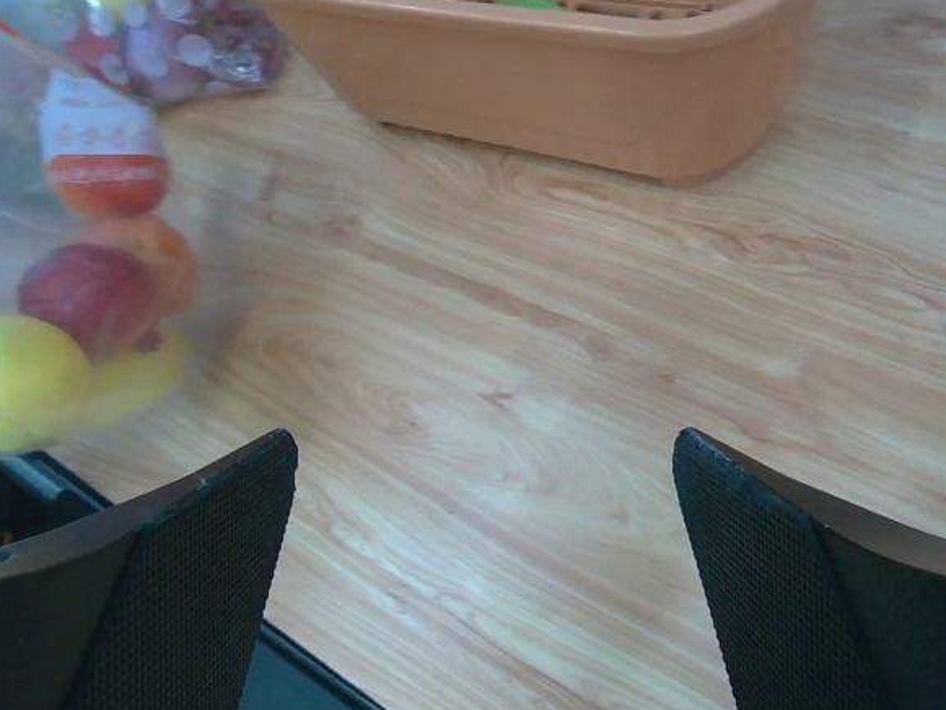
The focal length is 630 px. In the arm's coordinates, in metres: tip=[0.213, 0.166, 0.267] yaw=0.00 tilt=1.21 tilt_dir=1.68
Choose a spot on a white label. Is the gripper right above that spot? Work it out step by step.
White label: at (85, 119)
Going straight down, the gripper lands at: (605, 522)
Error right in the image ≈ -0.269 m
Error up in the image ≈ 0.218 m
Image right, in the arm's axes = (cos(yaw), sin(yaw)) = (cos(0.00), sin(0.00)) = (1.000, 0.000)
Image up, in the arm's axes = (-sin(yaw), cos(yaw)) = (0.000, 1.000)
Move = error right × image right + error up × image up = -0.269 × (1.000, 0.000) + 0.218 × (0.000, 1.000) = (-0.269, 0.218) m
Goal = tip + move = (0.213, 0.166) + (-0.269, 0.218) = (-0.056, 0.384) m
Length of the move = √((-0.269)² + 0.218²) = 0.346 m
Lined up (within 0.02 m)? 0.346 ≥ 0.02, so no
